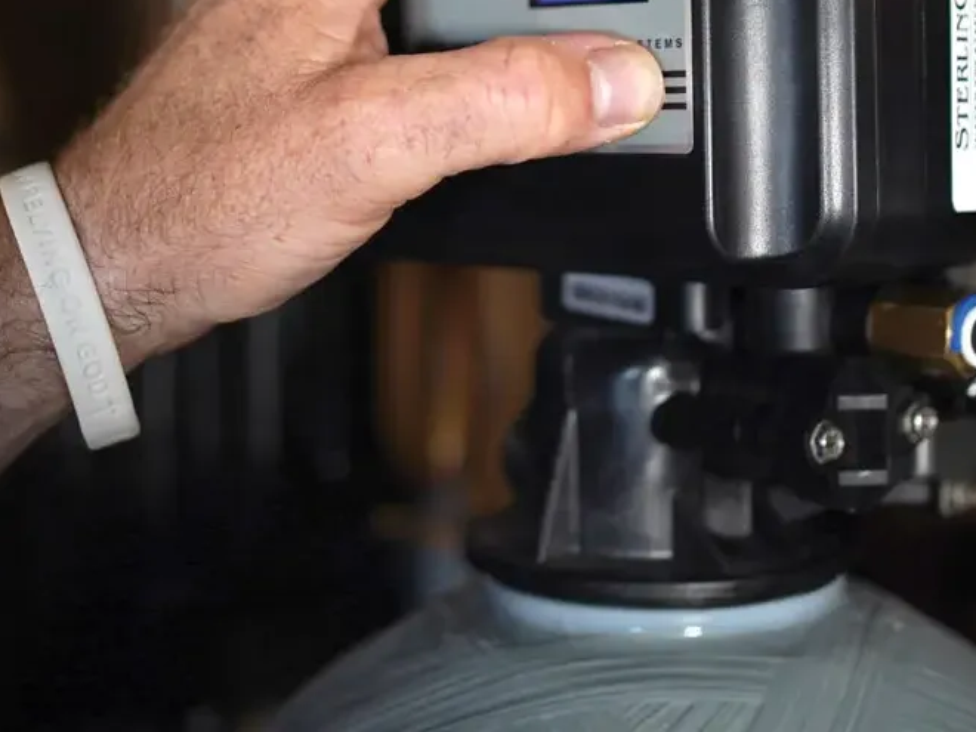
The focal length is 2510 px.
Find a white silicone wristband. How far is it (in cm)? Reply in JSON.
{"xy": [70, 306], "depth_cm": 68.6}
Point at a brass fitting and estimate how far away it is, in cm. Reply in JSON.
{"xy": [927, 327], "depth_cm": 67.1}
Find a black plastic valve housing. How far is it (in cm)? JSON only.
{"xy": [768, 68], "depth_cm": 62.9}
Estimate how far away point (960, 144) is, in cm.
65.8
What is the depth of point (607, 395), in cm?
69.6
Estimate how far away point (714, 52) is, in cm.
63.6
